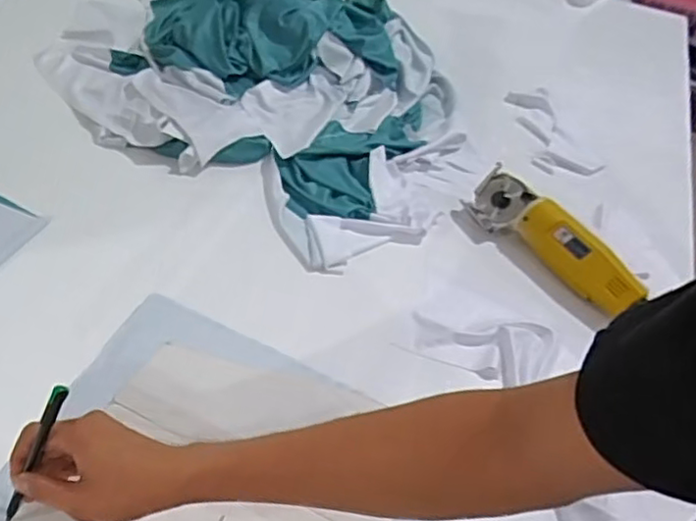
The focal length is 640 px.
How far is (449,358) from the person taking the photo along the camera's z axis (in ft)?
2.419

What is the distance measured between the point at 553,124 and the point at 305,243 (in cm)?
55.9

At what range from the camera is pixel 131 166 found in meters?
0.859

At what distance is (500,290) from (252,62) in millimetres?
500

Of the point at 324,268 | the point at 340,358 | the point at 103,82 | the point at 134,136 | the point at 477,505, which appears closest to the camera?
the point at 477,505

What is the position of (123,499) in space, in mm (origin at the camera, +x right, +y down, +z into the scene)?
(-165, 177, 453)

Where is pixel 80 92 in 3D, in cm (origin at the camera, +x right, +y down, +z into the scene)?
(-41.5, -26.2, 94.4)

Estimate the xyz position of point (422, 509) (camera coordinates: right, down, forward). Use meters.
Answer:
(0.049, 0.168, 0.446)

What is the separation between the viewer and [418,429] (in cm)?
43.1

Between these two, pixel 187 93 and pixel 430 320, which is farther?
pixel 187 93

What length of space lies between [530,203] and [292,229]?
12.40 inches

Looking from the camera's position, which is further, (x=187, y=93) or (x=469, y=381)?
(x=187, y=93)

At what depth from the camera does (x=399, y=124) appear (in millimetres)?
1008

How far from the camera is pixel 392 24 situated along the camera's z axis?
3.970 ft

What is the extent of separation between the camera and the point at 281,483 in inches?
17.66

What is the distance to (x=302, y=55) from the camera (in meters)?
1.013

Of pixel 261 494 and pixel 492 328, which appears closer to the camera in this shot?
pixel 261 494

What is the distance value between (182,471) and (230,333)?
0.804 ft

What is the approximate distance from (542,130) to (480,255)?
356 mm

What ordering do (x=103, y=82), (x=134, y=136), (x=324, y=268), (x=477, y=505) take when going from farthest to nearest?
(x=103, y=82)
(x=134, y=136)
(x=324, y=268)
(x=477, y=505)

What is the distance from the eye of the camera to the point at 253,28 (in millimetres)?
989

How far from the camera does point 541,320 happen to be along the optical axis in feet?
2.666

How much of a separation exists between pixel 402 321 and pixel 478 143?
1.306ft
